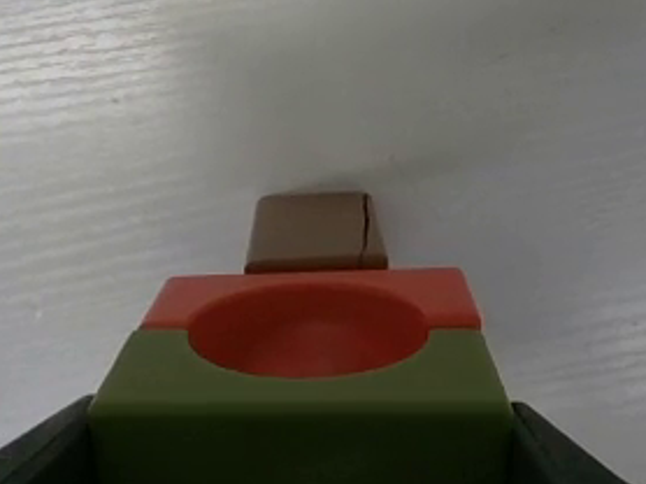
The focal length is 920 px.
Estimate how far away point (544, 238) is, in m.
0.245
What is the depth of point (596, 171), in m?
0.239
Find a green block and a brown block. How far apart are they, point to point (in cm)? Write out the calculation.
Green block: pixel (233, 475), depth: about 12.9 cm
Brown block: pixel (310, 231), depth: about 20.5 cm
Difference across the image: about 4.1 cm
Depth difference = 20.5 - 12.9 = 7.6 cm
Straight-line distance = sqrt(difference across the image^2 + depth difference^2) = sqrt(4.1^2 + 7.6^2) = 8.6 cm
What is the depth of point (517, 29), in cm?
22.6
